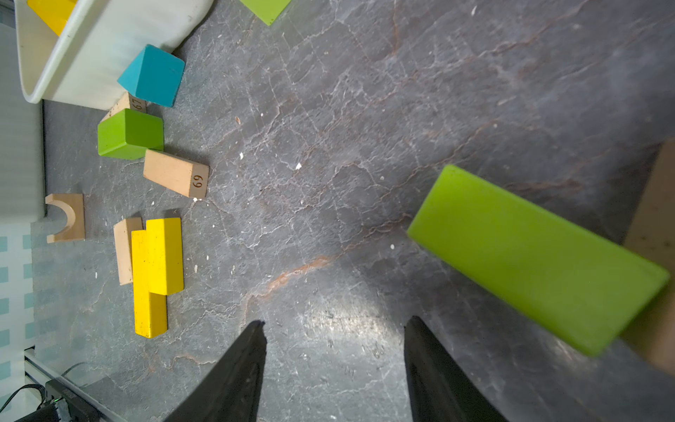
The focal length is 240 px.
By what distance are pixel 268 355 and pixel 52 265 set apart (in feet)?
1.632

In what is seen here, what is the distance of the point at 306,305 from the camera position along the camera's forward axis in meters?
0.147

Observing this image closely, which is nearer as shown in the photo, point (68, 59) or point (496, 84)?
point (496, 84)

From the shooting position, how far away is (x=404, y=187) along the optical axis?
0.117 m

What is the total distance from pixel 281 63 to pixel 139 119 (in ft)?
0.491

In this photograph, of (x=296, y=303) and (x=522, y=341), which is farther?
(x=296, y=303)

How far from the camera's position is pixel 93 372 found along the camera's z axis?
0.312 meters

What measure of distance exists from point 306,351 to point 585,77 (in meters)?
0.179

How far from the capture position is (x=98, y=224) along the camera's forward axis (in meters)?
0.306

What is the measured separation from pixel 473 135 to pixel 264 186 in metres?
0.125

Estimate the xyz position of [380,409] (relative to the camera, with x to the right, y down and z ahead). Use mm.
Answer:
(26, 100, 124)

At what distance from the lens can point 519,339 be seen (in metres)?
0.096

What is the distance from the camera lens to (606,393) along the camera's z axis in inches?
3.32

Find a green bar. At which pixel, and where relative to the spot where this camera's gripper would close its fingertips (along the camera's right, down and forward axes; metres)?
[537, 256], offset (0.060, -0.036, -0.025)

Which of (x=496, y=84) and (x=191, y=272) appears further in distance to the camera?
(x=191, y=272)

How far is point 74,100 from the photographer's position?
0.226m

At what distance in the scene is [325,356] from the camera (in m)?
0.140

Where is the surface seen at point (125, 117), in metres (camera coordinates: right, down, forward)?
(-0.176, -0.069, 0.201)
